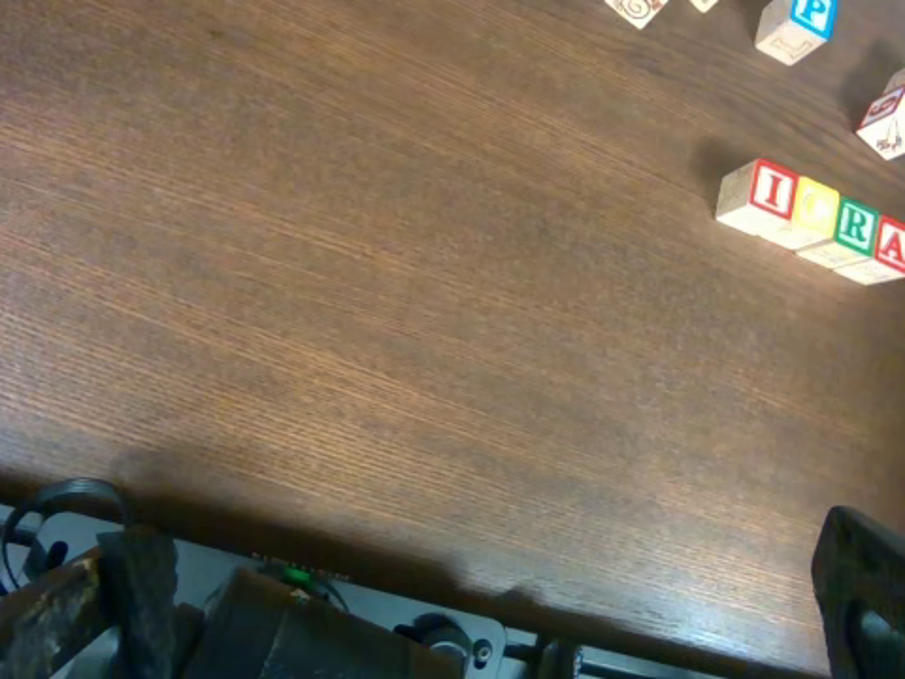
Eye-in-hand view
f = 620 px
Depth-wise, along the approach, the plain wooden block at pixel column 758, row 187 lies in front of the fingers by 277 millimetres.
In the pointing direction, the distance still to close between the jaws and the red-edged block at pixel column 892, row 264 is 279 millimetres.
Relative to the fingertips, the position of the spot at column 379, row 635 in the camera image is lower.
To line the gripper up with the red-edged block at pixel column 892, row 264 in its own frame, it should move 252 millimetres right and 48 millimetres down.
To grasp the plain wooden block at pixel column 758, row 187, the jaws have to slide right.
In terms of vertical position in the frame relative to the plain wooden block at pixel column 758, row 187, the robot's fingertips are further down.
